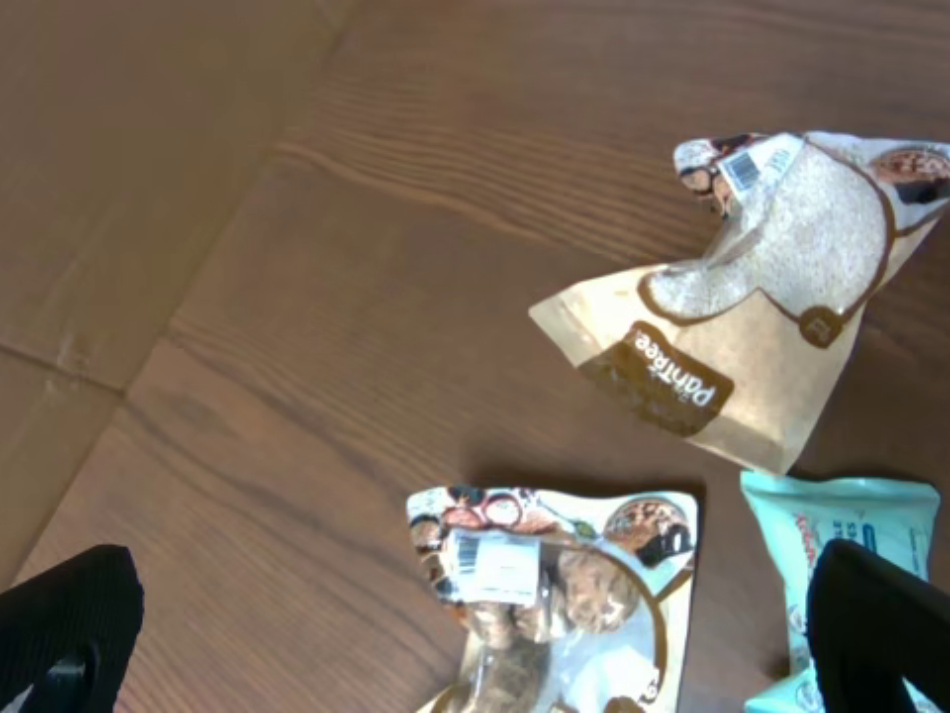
side offset from the fingertips to the teal wipes packet - 198 millimetres to the right
fingertip distance (the cream snack pouch at pixel (711, 337)) - 308 millimetres
fingertip approach offset of the teal wipes packet - 163 millimetres
